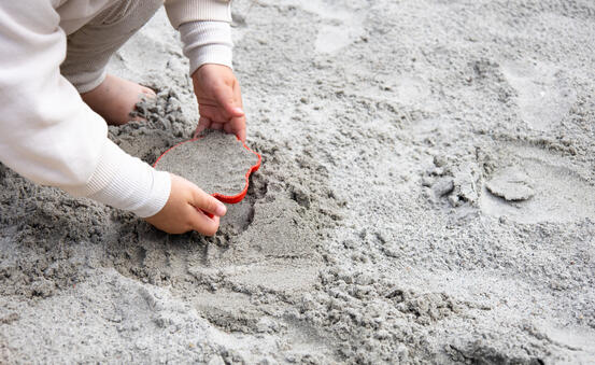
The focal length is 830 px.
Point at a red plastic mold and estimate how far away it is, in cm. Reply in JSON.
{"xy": [221, 195], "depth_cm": 82.4}
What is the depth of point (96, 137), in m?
0.717
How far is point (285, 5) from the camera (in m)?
1.131
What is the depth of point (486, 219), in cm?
83.1
